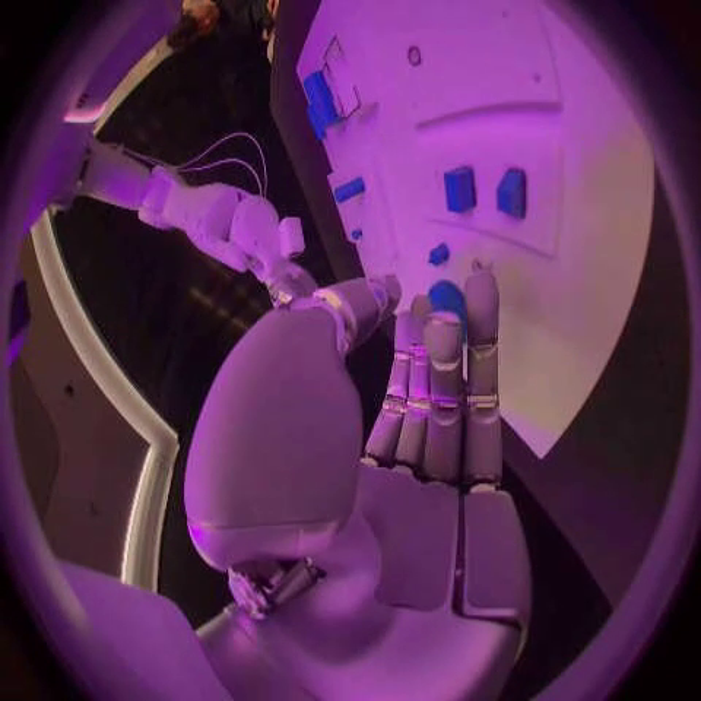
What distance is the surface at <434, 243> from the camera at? 17.5 cm
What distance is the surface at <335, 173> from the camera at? 27.6 cm
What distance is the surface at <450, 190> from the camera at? 10.2 cm
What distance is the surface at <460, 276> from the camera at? 16.5 cm
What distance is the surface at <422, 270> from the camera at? 21.8 cm
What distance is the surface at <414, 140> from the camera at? 12.6 cm
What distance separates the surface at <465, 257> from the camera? 14.8 cm
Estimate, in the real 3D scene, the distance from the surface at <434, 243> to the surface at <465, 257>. 3.8 cm
